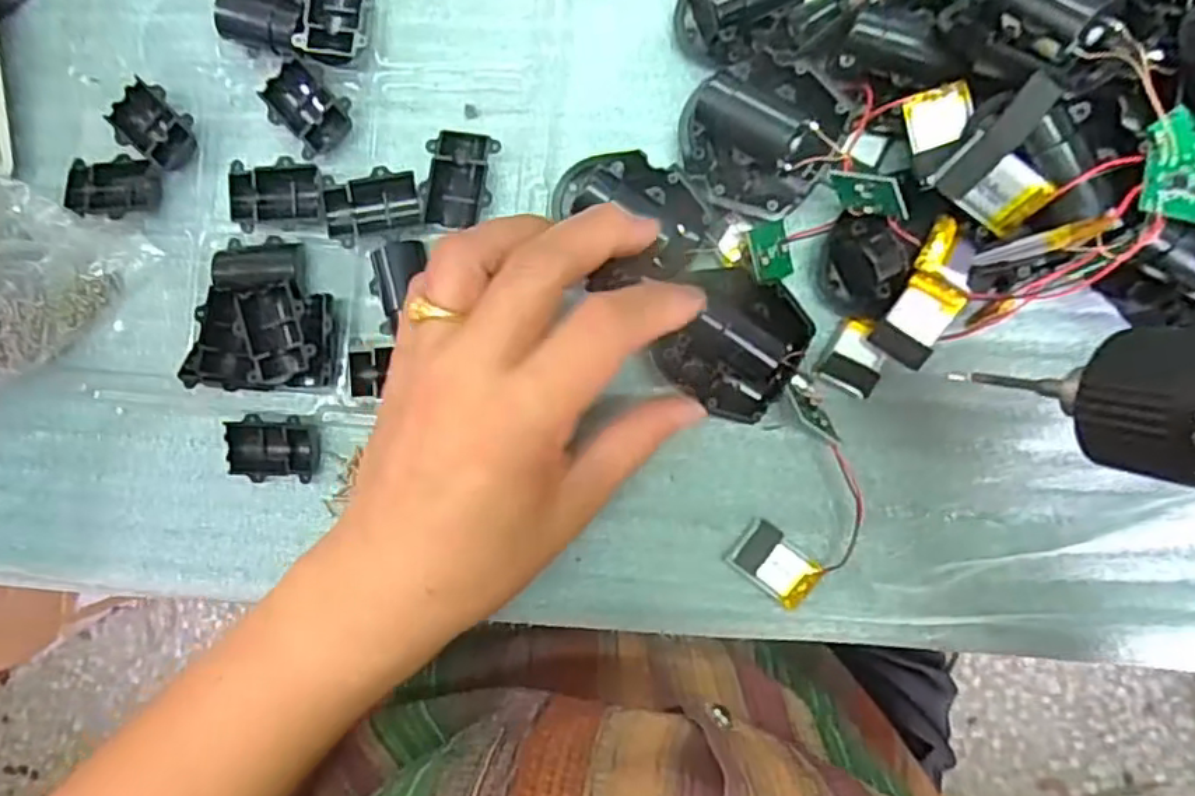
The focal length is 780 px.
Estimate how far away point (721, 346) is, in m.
0.28
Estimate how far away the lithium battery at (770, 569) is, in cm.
30.1
